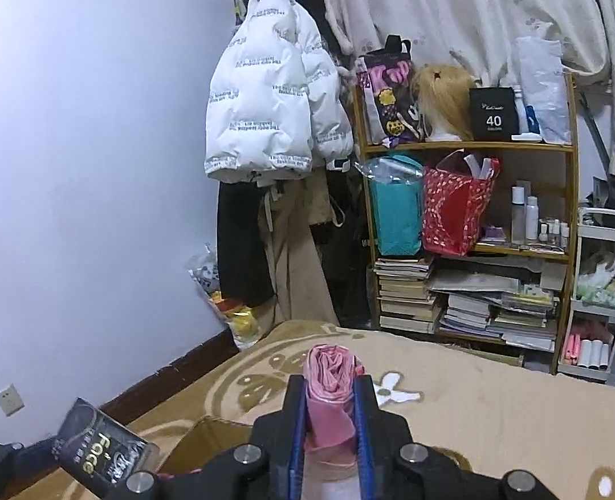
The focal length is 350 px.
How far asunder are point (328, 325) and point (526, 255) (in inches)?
27.65

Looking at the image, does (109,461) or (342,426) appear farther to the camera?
(109,461)

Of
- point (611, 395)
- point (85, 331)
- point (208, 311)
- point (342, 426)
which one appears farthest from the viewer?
point (208, 311)

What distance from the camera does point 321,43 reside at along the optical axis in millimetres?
1019

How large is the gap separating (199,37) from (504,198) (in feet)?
4.41

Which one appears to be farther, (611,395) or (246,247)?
(246,247)

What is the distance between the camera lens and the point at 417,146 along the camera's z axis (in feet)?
3.37

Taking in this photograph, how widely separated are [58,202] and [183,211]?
1.580 ft

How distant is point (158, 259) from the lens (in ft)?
3.97

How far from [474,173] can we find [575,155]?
12.35 inches

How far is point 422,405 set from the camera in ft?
1.38

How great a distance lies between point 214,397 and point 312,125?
760mm

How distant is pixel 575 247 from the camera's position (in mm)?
803

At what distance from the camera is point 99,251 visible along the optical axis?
104.4cm

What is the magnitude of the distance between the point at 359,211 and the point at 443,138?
43.5cm

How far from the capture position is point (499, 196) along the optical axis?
1.06 meters

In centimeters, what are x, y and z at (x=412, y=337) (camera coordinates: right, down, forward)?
(38.7, 31.6, 122.3)

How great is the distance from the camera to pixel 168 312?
1.26 meters

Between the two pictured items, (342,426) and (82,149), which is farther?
(82,149)

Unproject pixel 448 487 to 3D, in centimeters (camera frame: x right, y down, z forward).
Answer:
(2.9, 4.9, 5.7)

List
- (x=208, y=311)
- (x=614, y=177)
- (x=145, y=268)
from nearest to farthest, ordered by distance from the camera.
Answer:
1. (x=614, y=177)
2. (x=145, y=268)
3. (x=208, y=311)

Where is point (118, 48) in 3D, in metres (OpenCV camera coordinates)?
(-0.691, -0.759, 0.997)

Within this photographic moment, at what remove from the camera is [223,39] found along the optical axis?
1.33m
